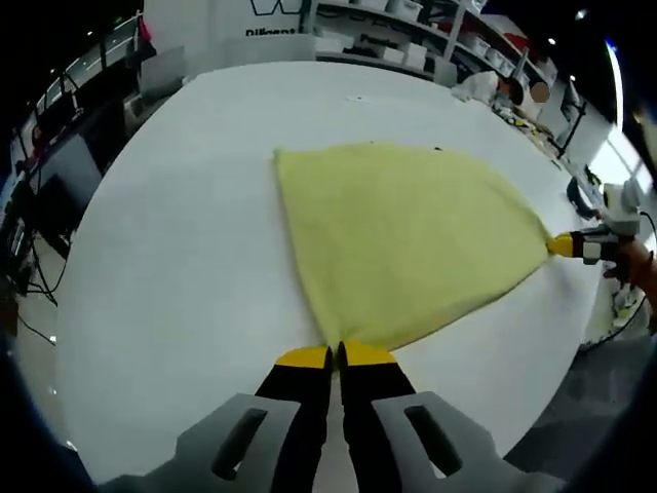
How far into the scene is the yellow cloth at 400,241, counting from the camera (inches)? 6.6 inches
From the camera, how far is the white table at 175,257 (inches)? 5.6 inches
Tell me whether the point at 332,210 is closer to the camera than the point at 415,109. yep
what is distance of the point at 235,178 to the camera
Measure in inches. 7.8 inches
How far is the point at 259,96 from me, looking through this camera (inches)? 13.6 inches
